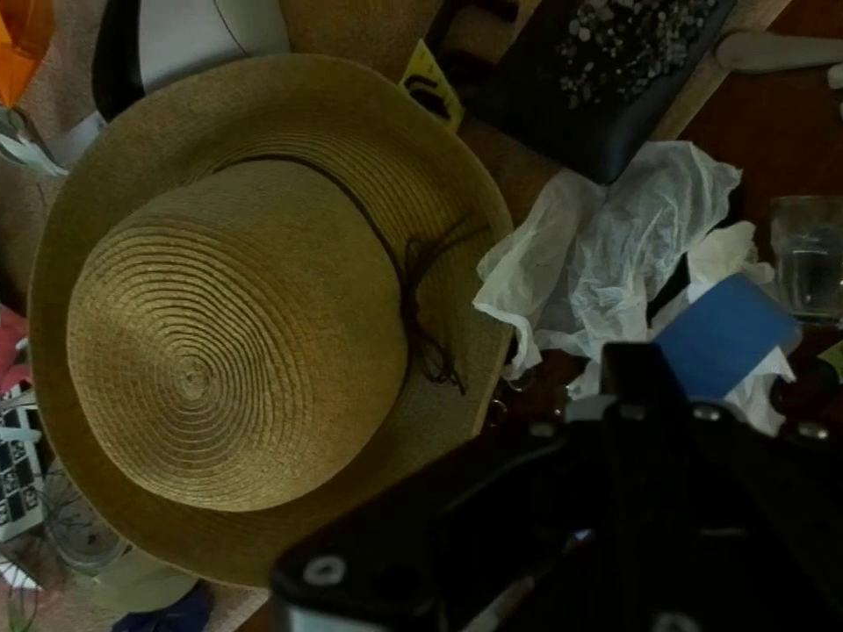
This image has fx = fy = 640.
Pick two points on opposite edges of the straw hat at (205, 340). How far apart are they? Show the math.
Real size ≈ 30.9 cm
Opposite edges: (55, 449), (468, 152)
Size in pixels = √((468 − 55)² + (449 − 152)²) = 509 px
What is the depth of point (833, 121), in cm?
34.3
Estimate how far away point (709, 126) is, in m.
0.36
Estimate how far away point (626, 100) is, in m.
0.36
